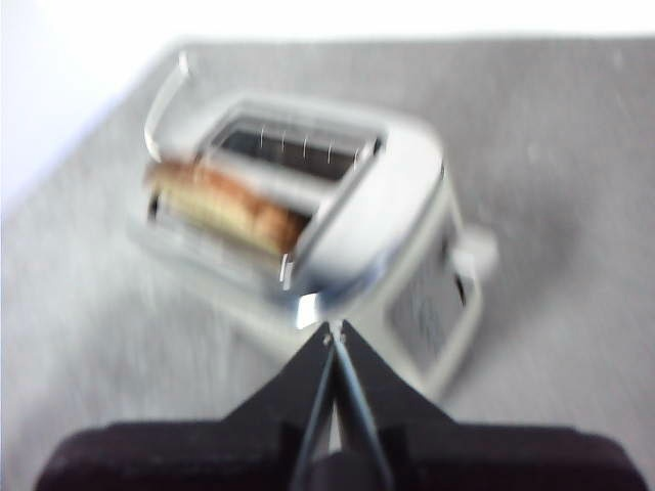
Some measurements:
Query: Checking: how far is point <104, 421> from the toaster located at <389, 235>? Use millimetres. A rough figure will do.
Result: It comes to 402 mm.
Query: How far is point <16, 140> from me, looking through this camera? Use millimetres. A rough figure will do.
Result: I'd say 840 mm.
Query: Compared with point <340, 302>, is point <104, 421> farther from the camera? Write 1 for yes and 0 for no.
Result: 1
